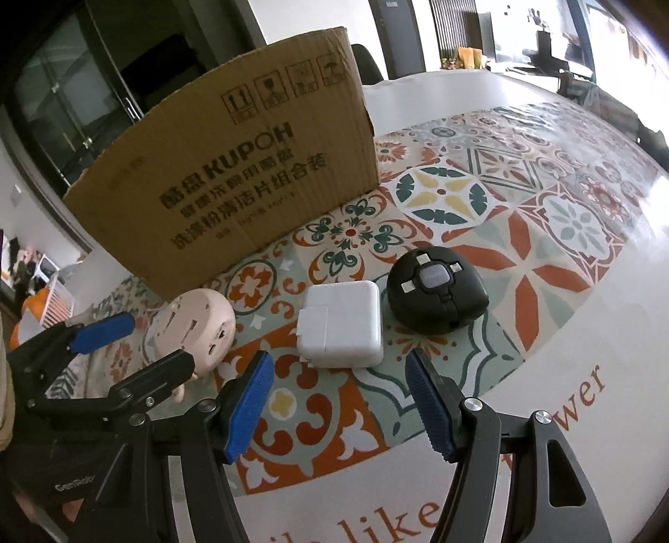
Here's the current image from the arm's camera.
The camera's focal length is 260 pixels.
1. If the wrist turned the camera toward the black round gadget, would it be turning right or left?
right
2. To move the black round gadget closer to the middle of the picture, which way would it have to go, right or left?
left
